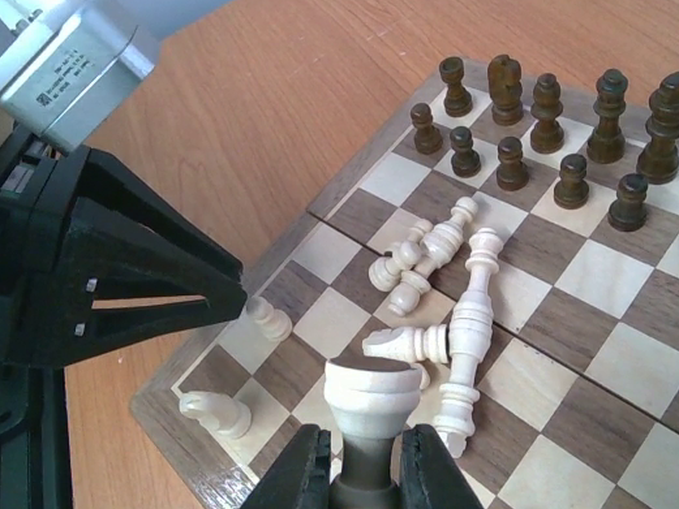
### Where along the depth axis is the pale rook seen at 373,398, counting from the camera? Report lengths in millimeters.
About 82 mm from the camera.

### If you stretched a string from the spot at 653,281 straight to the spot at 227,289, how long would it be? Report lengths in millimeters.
About 180 mm, straight-line.

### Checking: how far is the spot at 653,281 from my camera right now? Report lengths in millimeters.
208 mm.

